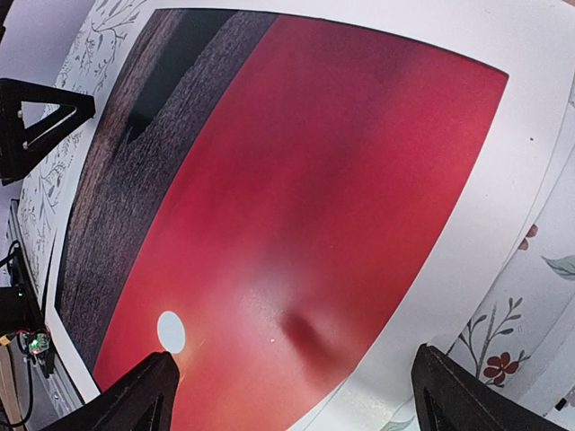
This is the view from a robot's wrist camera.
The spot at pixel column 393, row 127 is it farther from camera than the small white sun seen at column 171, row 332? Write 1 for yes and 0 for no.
0
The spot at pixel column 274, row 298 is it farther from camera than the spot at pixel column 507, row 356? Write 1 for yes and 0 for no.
1
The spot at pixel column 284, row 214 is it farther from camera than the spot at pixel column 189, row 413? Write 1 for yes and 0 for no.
0
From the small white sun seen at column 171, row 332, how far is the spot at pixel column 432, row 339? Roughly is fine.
~13 cm
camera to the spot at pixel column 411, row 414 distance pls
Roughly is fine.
~9 cm
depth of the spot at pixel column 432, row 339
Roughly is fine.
~9 cm
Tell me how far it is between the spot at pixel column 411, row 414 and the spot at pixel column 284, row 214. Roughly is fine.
~10 cm
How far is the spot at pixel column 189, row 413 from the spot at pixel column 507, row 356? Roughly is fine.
~16 cm
